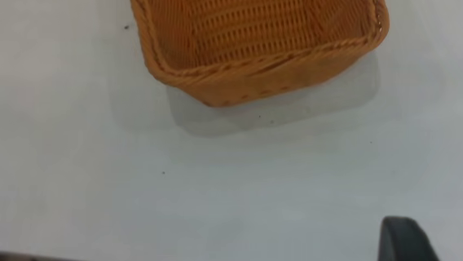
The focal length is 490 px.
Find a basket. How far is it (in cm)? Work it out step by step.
Position in the image: (269, 72)
Opposite edges: (134, 18), (388, 18)
Apparent size = 388 − 134 = 254 px
Real size ≈ 20.6 cm
Depth = focal length × real size / apparent size = 490 × 20.6 / 254 = 39.7 cm
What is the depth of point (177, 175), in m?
0.453
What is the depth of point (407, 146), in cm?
45.1
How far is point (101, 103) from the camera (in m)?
0.488
